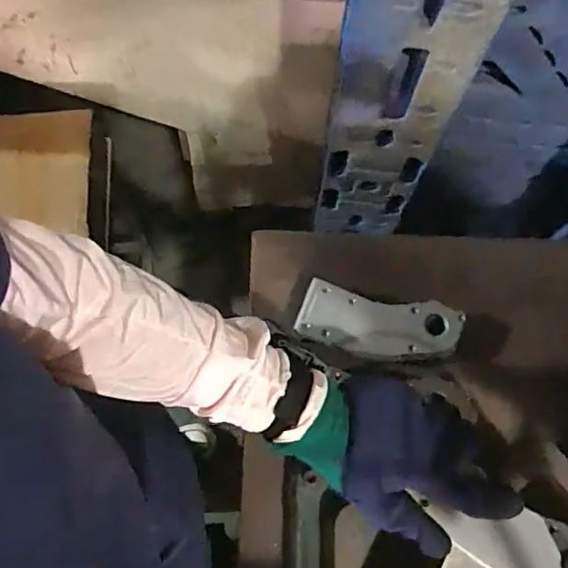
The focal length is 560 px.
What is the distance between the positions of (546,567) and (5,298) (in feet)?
1.423

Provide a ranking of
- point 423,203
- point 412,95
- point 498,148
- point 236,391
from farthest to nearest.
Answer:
point 423,203 → point 498,148 → point 412,95 → point 236,391

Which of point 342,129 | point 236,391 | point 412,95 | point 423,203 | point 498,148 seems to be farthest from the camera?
point 423,203

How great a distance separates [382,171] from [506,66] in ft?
0.701

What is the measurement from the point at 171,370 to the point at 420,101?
0.457 meters

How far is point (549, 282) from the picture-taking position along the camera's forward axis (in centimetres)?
65.7

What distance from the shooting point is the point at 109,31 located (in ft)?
2.680

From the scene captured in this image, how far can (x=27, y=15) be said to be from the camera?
78.4 cm

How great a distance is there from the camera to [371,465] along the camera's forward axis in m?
0.431

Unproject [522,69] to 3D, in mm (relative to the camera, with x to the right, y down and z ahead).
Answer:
(326, -293, 770)

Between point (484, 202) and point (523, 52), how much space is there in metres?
0.431

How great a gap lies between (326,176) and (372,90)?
210 mm

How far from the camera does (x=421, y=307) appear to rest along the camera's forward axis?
616 millimetres

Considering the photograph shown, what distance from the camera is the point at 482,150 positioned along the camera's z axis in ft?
3.130

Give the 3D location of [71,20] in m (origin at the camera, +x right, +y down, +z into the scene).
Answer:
(-0.300, -0.371, 0.795)

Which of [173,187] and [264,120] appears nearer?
[264,120]

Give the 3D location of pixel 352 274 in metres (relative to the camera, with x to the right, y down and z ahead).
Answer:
(0.083, -0.012, 0.679)

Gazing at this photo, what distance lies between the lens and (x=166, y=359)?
37.6 cm

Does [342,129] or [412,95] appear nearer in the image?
[412,95]

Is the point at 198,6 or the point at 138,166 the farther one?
the point at 138,166

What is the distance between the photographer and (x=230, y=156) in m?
1.119

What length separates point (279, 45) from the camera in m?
0.851

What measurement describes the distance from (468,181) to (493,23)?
54.4cm
